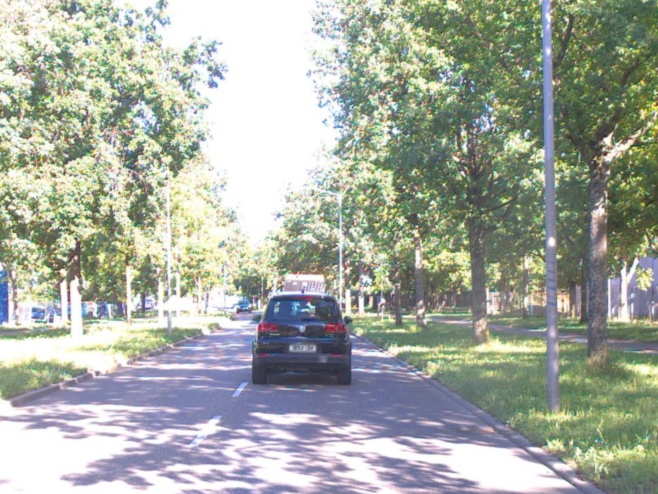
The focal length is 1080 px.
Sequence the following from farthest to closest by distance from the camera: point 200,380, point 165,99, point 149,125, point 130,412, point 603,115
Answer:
1. point 149,125
2. point 165,99
3. point 200,380
4. point 603,115
5. point 130,412

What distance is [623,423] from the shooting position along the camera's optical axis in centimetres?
1190

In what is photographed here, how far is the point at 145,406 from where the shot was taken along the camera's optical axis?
16303mm

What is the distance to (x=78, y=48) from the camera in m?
25.6

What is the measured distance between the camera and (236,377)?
2178 centimetres

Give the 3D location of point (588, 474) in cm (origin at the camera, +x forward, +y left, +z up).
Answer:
(933, -227, -189)

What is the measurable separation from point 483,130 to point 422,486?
920 inches

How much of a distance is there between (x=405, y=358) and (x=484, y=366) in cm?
567

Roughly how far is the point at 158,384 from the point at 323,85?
447 inches

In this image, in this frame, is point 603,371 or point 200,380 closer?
point 603,371

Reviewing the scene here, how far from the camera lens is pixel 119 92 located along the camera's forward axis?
3969 centimetres

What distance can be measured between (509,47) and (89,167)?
60.7ft

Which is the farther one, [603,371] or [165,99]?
[165,99]

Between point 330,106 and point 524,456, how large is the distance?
1894 centimetres

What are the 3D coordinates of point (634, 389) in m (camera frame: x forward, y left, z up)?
(15.65, -4.46, -1.98)

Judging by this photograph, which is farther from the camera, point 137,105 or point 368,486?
point 137,105

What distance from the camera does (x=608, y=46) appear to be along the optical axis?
15.3 m

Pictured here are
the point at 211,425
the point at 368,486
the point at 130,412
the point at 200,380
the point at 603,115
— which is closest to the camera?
the point at 368,486

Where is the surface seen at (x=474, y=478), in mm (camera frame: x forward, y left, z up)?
(9413, -1277, -1939)

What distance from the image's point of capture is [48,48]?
80.9ft

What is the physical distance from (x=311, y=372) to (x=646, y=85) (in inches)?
329

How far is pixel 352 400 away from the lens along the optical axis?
17.0 meters

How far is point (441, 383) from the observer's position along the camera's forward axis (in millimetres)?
19936
